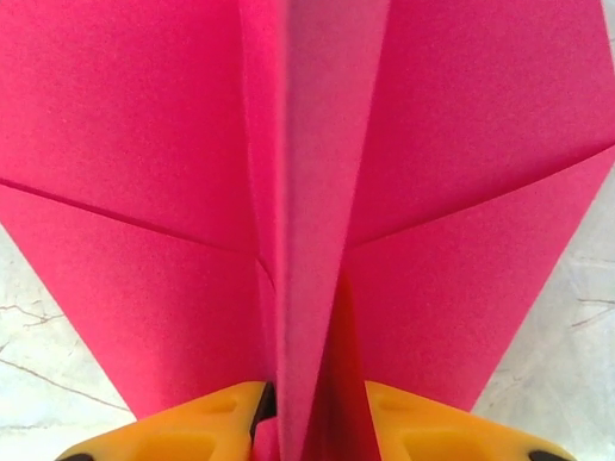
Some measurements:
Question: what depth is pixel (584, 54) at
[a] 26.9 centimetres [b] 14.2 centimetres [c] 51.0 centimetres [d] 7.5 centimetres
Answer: d

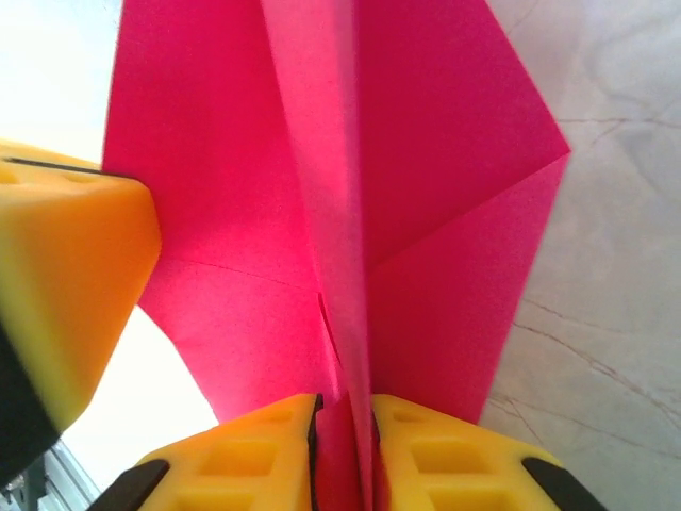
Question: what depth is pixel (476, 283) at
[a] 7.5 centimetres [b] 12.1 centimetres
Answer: a

